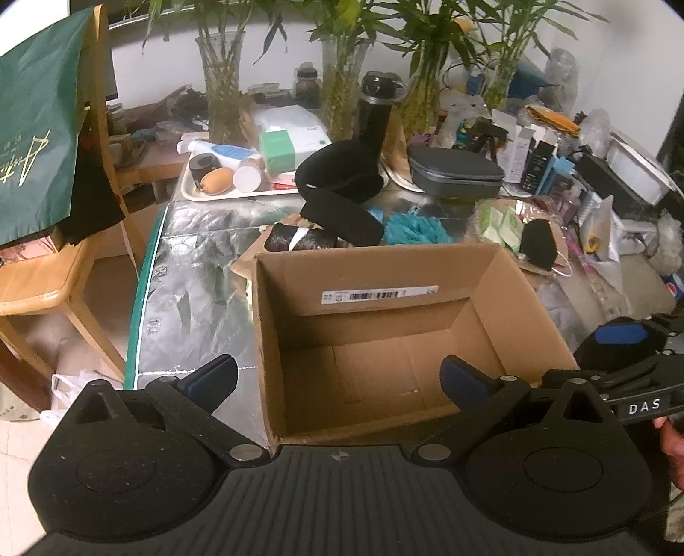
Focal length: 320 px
**Question:** What is the depth value of the black face mask at 539,242? Use cm. Reply in plain English.
**Answer:** The depth of the black face mask at 539,242 is 53.4 centimetres.

**Question:** Which is closer to where the photo was taken from, the black neck pillow at 338,175 or the dark rolled cloth at 299,242? Reply in plain English.
**Answer:** For the black neck pillow at 338,175 versus the dark rolled cloth at 299,242, closer to the camera is the dark rolled cloth.

**Question:** The teal bath pouf at 413,229 is how far from the camera? Use cm. Reply in plain English.
**Answer:** In this image, the depth of the teal bath pouf at 413,229 is roughly 42.2 centimetres.

**Question:** Depth comparison between the spot at 274,107 and the spot at 145,223: which is farther? Reply in plain English.
**Answer:** When the spot at 274,107 and the spot at 145,223 are compared by camera distance, the farther is the spot at 145,223.

**Question:** Between the black neck pillow at 338,175 and the dark rolled cloth at 299,242, how far is it? Use cm. Reply in plain English.
**Answer:** The actual distance between the dark rolled cloth at 299,242 and the black neck pillow at 338,175 is close to 15.9 centimetres.

**Question:** distance camera the spot at 449,22
Use cm. Reply in plain English.
**Answer:** The spot at 449,22 lies at roughly 49.2 centimetres from the camera.

**Question:** Does the spot at 561,421 appear deeper in the image than the spot at 197,56? Answer yes or no.
**Answer:** No

**Question:** How far into the scene is the spot at 452,108, counting from the camera? Use cm. Reply in plain English.
**Answer:** Judging by eye, the spot at 452,108 is 75.0 centimetres from the camera.

